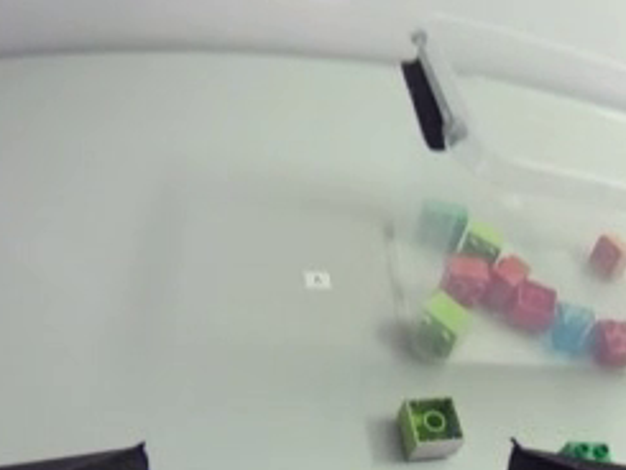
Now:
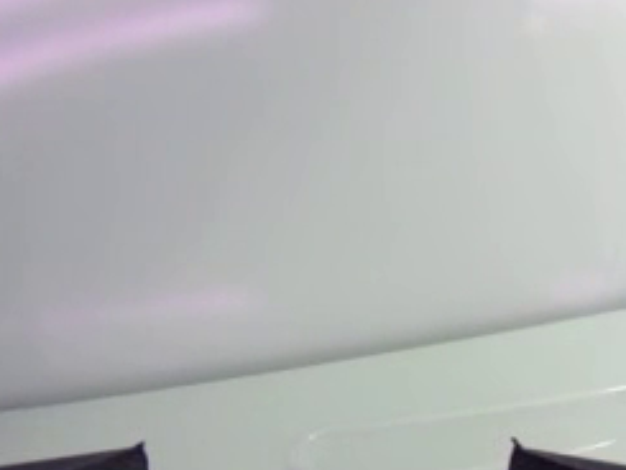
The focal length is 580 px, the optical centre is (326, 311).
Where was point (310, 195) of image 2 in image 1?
out of view
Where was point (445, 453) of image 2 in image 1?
[524, 72]
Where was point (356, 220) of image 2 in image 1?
out of view
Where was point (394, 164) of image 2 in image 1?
out of view
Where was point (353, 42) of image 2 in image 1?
out of view
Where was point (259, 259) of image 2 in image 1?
out of view
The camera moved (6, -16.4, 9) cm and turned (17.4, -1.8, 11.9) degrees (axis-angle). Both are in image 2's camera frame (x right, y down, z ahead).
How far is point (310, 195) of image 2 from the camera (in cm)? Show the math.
Match in image 1: out of view, so can't triangulate
Estimated depth ≈ 57.3 cm
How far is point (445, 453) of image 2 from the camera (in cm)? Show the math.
Match in image 1: (524, 72)
Lens distortion: too large to triangulate
Estimated depth ≈ 32.5 cm
